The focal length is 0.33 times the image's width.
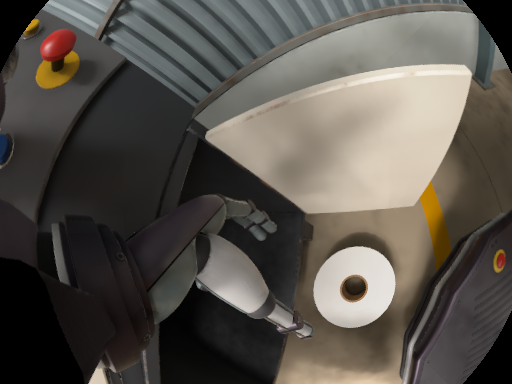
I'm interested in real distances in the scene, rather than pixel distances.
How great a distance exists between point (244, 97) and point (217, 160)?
1.406ft

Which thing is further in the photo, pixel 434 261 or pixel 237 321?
pixel 237 321

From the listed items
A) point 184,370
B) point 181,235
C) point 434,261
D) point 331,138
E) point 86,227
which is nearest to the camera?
point 86,227

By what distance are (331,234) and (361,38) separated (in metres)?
0.737

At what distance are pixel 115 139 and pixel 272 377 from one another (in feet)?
2.502

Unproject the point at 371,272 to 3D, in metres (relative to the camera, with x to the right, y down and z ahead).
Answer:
(0.335, 0.233, 0.375)

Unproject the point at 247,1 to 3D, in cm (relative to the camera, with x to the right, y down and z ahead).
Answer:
(-2.6, -58.3, 28.2)

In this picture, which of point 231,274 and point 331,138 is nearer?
point 231,274

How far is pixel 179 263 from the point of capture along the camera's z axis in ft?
0.199

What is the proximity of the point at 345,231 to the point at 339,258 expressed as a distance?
0.126 m

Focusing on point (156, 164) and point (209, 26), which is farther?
point (209, 26)

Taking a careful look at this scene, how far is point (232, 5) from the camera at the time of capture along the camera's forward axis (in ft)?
0.992

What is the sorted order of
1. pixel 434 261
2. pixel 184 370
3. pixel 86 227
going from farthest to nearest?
1. pixel 184 370
2. pixel 434 261
3. pixel 86 227

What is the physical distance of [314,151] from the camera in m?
0.215

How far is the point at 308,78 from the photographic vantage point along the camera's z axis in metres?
0.521

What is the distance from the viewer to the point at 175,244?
0.064 m

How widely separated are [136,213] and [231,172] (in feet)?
0.711

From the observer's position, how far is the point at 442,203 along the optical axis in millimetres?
330

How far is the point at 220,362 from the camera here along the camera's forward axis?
43.3cm

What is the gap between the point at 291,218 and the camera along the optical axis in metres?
0.556

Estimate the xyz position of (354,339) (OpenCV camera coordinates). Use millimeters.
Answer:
(336, 502, 352)

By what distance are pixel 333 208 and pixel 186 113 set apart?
0.413m

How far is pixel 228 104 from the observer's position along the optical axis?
62.1 cm
